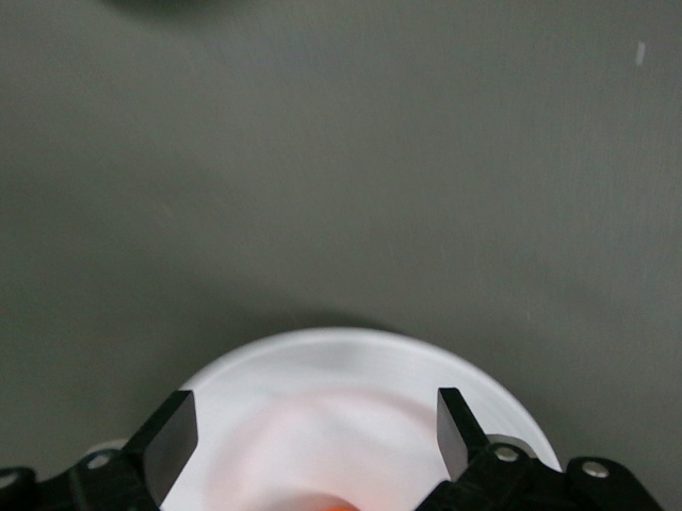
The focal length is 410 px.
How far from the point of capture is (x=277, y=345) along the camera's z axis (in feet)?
0.649

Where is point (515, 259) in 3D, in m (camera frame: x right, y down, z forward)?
(0.087, 0.000, 0.209)

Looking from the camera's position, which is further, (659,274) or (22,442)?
(22,442)

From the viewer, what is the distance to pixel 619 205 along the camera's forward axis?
199 mm

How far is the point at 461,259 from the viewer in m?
0.211

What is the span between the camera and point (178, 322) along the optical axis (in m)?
0.232

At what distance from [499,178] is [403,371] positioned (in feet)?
0.344

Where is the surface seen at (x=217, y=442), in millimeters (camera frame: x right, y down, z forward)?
(-69, 100, 225)

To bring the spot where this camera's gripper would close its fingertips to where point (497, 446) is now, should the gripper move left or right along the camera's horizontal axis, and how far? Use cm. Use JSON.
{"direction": "right", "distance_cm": 5.1}

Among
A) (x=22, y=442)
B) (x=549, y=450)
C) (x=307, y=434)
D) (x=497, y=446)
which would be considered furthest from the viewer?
(x=22, y=442)

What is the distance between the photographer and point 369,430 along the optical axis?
0.221 meters

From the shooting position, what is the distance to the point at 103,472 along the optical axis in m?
0.100

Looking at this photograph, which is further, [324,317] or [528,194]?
[324,317]

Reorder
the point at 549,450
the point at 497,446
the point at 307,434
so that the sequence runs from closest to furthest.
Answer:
1. the point at 497,446
2. the point at 549,450
3. the point at 307,434

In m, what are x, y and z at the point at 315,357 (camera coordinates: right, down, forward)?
(-0.014, 0.047, 0.199)

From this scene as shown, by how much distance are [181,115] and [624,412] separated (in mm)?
280

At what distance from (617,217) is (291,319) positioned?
0.173 meters

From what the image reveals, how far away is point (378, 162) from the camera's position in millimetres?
205

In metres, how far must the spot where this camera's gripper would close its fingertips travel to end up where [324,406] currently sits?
0.055

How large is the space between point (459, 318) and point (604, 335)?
7.5cm

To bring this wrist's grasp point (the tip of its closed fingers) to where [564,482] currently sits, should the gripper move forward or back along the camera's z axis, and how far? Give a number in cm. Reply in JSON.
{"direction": "back", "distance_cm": 6.4}

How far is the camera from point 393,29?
0.634ft

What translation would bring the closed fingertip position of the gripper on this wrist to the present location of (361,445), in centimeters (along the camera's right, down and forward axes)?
(2.0, 3.9, 6.0)

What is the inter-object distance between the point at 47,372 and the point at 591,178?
0.319 metres

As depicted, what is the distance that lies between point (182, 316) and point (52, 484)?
13.2 cm

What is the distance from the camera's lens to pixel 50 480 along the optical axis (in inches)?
4.14

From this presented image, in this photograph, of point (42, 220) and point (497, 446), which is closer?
point (497, 446)
